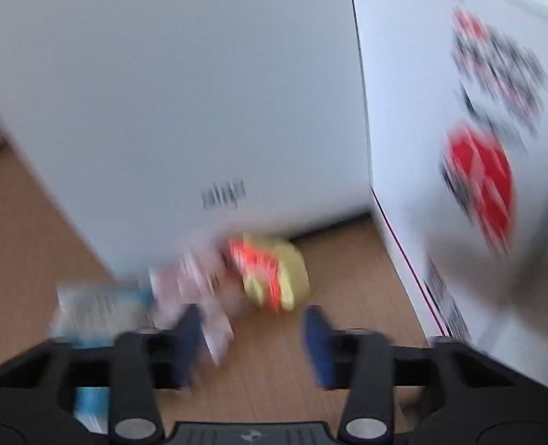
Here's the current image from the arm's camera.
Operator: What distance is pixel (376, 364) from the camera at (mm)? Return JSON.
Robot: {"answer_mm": 82}
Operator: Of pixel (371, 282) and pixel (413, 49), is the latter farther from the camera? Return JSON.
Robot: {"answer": false}
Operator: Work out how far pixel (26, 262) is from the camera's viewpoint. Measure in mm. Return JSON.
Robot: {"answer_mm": 333}
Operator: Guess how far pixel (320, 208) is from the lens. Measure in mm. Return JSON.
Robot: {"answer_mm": 286}
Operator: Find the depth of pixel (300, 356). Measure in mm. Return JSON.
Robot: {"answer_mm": 254}
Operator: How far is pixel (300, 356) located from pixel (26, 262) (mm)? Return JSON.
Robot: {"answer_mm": 271}
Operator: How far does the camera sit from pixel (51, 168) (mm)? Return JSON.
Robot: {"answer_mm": 213}
